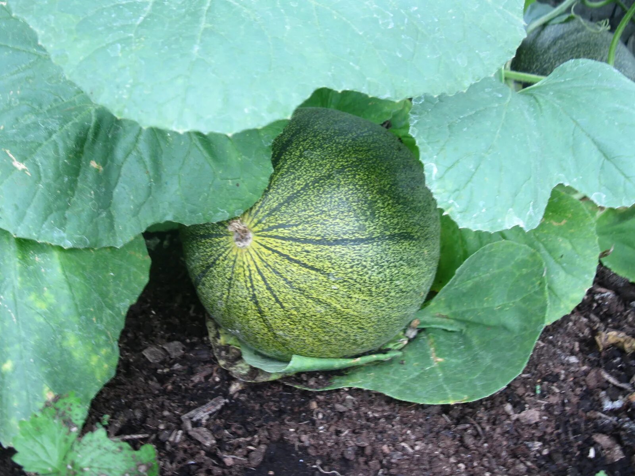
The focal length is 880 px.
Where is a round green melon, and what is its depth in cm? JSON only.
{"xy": [323, 243], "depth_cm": 72.5}
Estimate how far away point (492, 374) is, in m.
0.755
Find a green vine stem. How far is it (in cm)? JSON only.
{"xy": [523, 77], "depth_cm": 85.0}
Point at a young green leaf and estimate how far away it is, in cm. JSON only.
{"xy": [483, 338], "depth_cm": 78.9}
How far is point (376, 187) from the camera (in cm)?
74.1
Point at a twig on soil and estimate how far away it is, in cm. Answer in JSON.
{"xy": [205, 410], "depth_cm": 77.3}
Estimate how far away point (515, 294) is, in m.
0.782
